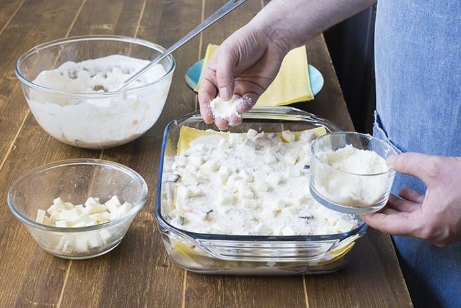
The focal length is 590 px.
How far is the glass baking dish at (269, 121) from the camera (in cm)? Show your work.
Endpoints: (157, 224), (366, 226)
Actual size ~ 33.8 cm
Size in pixels = sqrt((366 - 157)**2 + (226 - 224)**2) = 209 px
Distance from the camera = focal length * actual size / size in pixels = 590 * 33.8 / 209 = 95.4 cm
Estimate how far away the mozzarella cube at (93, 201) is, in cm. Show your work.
Endpoints: (84, 203), (100, 204)
Actual size ~ 3.0 cm
Size in pixels = sqrt((100 - 84)**2 + (204 - 203)**2) = 16 px
Distance from the camera = focal length * actual size / size in pixels = 590 * 3.0 / 16 = 110.6 cm
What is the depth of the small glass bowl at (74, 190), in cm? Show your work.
Endpoints: (6, 197), (147, 197)
Actual size ~ 26.5 cm
Size in pixels = 147 - 6 = 141 px
Distance from the camera = focal length * actual size / size in pixels = 590 * 26.5 / 141 = 110.9 cm
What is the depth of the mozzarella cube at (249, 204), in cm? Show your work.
Endpoints: (240, 203), (257, 203)
Actual size ~ 3.0 cm
Size in pixels = 257 - 240 = 17 px
Distance from the camera = focal length * actual size / size in pixels = 590 * 3.0 / 17 = 104.1 cm
